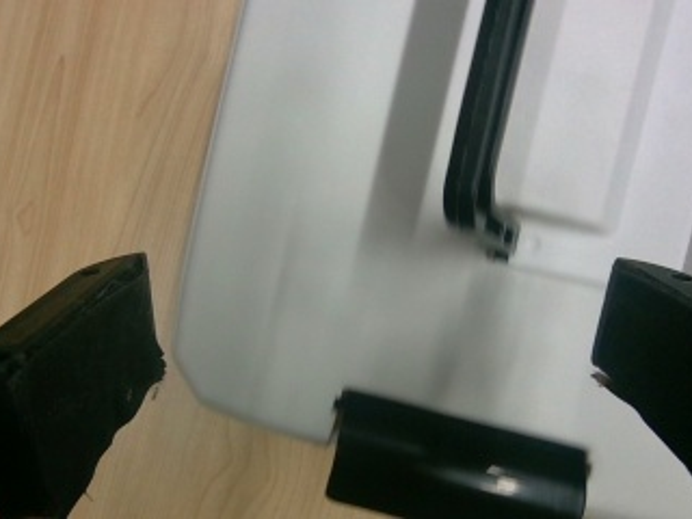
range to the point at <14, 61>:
11 in
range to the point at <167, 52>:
11 in
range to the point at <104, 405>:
3 in
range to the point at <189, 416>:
11 in
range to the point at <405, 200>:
6 in
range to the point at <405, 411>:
5 in
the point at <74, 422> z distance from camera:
3 in
